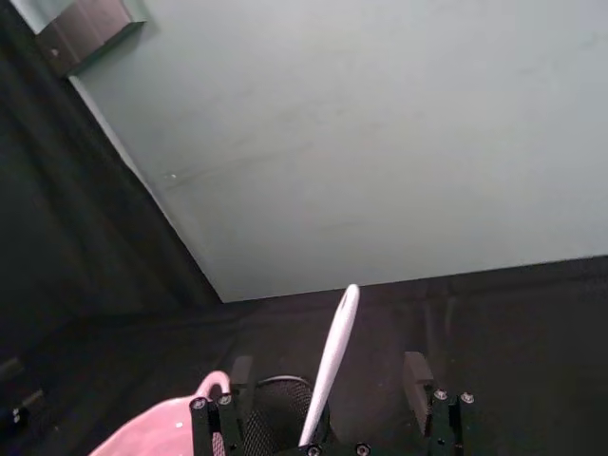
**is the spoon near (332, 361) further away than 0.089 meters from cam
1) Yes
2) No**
1

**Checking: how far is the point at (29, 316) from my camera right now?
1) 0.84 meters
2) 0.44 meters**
1

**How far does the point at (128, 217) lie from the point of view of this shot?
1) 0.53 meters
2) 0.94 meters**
2

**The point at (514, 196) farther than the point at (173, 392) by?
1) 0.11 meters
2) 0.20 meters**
2

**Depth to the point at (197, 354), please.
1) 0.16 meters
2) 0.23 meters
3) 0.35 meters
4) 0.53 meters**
4

